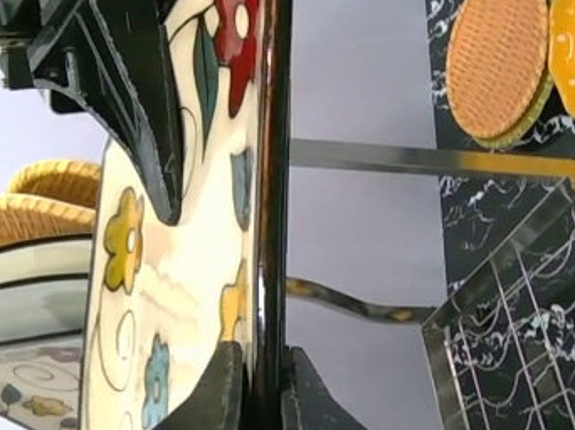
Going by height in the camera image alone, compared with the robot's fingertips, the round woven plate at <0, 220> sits higher.
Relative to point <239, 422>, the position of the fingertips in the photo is higher.
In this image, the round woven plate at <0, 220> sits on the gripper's left.
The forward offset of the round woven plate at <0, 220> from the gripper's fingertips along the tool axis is 22.2 centimeters.
